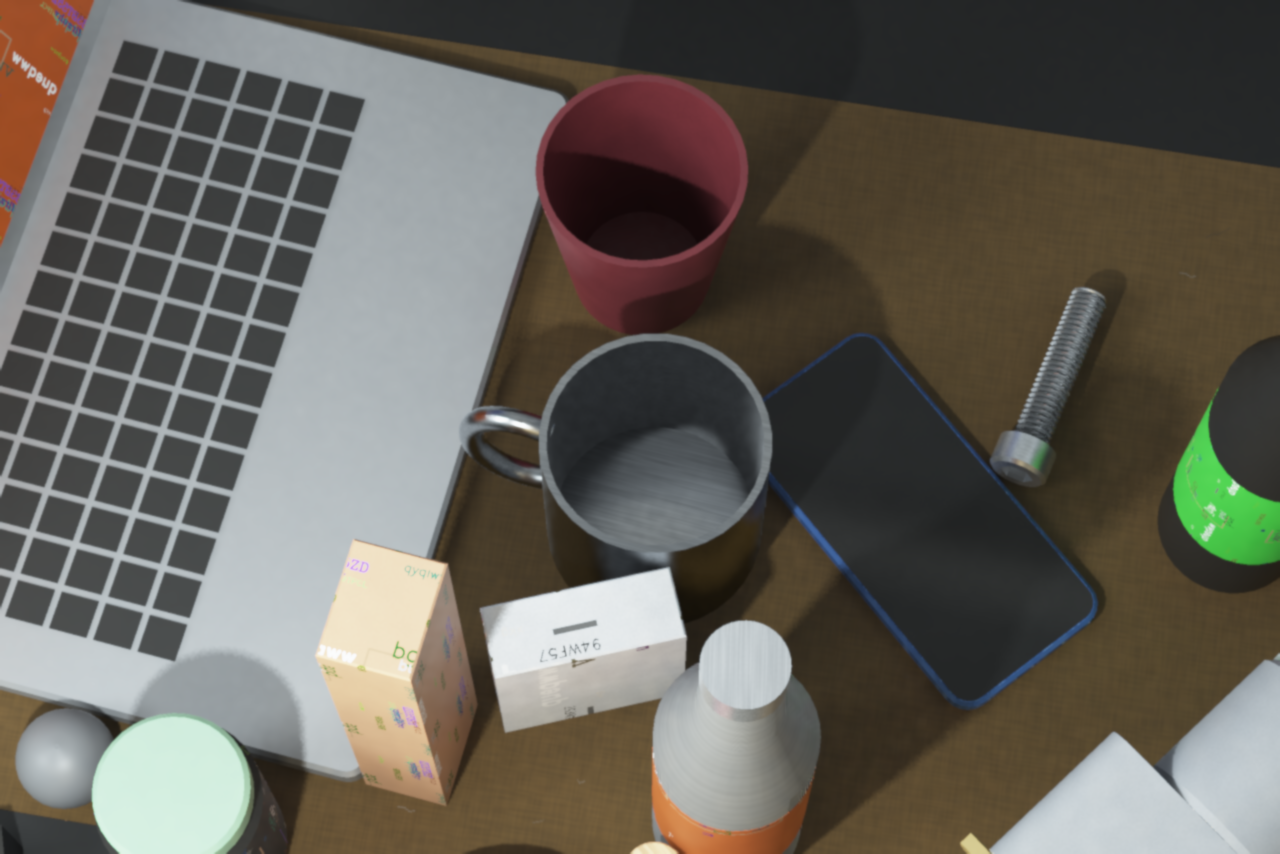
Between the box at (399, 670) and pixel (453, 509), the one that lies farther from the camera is pixel (453, 509).
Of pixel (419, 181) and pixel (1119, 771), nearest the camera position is pixel (1119, 771).
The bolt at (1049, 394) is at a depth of 1.20 meters.
